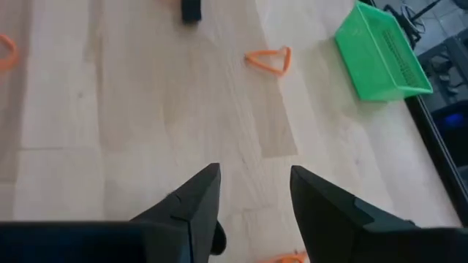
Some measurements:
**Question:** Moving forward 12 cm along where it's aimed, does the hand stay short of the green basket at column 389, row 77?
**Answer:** Yep.

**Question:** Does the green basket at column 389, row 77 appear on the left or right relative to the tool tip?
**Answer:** My answer: right.

